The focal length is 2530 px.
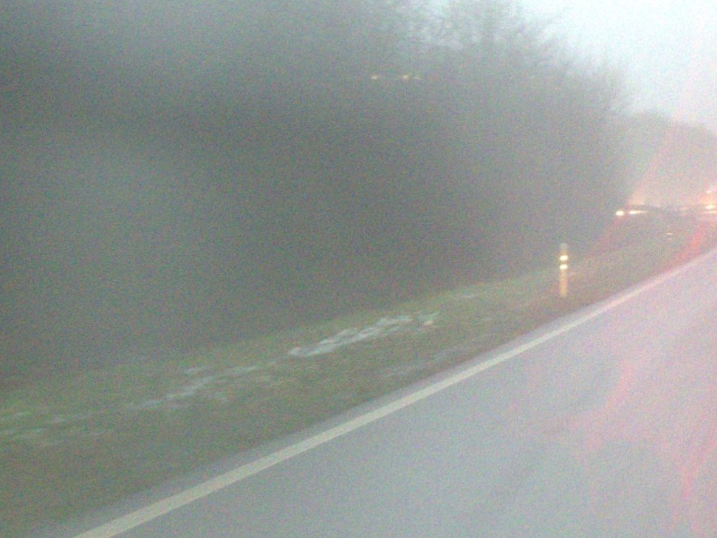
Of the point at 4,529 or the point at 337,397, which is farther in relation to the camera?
the point at 337,397

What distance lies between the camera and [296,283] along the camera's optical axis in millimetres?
48617

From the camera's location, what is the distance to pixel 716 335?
2946cm

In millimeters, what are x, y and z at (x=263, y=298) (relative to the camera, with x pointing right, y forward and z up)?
(-1671, 44793, -522)

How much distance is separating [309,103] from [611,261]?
6.25 metres

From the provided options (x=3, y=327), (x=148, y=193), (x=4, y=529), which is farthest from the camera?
(x=148, y=193)

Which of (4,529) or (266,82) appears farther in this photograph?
(266,82)

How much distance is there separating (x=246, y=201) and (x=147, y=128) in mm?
5776

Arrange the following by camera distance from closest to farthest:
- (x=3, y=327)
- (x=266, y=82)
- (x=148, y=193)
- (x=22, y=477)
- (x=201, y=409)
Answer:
(x=22, y=477)
(x=201, y=409)
(x=3, y=327)
(x=148, y=193)
(x=266, y=82)

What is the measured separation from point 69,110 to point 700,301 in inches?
342

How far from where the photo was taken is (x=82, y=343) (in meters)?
33.2

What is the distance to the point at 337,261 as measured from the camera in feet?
161

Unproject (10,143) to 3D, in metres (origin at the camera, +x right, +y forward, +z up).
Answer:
(-4.35, 31.94, 1.56)

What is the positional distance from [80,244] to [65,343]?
385cm

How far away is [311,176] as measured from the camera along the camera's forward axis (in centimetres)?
4582

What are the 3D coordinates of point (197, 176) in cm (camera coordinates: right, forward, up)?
(-244, 3859, 139)

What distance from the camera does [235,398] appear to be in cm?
2356

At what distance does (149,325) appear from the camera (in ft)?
121

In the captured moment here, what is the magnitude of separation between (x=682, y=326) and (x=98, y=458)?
13.8 m

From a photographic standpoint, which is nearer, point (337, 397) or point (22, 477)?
point (22, 477)

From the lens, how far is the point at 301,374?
26691 mm

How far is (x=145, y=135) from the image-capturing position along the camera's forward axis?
38.4 metres

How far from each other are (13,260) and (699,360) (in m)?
10.9
